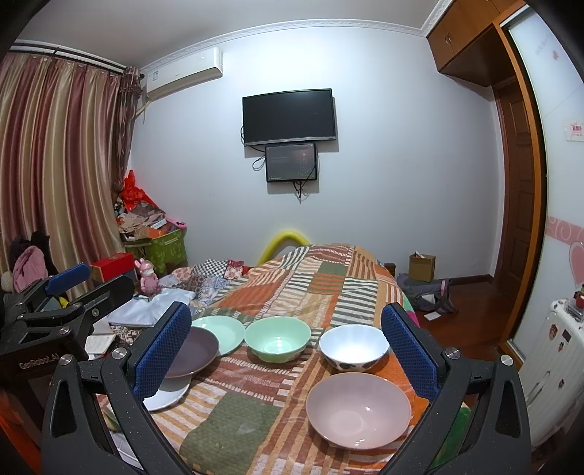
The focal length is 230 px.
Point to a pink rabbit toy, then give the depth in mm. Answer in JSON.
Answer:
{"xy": [148, 280], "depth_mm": 1103}

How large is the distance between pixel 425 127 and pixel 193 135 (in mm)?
2019

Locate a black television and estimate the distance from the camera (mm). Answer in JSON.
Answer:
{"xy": [288, 116], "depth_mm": 1539}

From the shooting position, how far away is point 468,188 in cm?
147.7

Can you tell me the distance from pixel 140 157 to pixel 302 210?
177.1 cm

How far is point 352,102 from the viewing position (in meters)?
1.49

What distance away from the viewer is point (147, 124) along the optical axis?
1.78m

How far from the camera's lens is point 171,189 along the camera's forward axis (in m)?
1.92

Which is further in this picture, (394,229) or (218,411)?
(394,229)

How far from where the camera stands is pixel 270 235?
73.69 inches

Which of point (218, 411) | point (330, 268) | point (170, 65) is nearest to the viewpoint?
point (218, 411)

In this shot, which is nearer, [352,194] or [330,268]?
[330,268]

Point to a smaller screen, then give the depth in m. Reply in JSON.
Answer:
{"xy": [290, 162], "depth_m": 1.625}

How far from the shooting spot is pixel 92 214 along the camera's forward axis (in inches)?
52.78

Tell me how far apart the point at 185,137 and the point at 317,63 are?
133.9cm

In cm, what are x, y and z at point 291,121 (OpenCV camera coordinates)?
(4.3, -92.8, 154.7)

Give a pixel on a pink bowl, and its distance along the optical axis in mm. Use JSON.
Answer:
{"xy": [358, 410], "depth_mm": 273}

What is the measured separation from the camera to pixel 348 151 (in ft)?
5.26

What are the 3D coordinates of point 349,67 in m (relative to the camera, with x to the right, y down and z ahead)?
(0.533, -1.455, 1.405)

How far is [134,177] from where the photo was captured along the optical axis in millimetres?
1931

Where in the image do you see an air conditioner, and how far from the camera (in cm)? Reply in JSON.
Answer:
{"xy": [185, 71], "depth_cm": 146.6}

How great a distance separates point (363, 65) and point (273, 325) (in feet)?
6.62
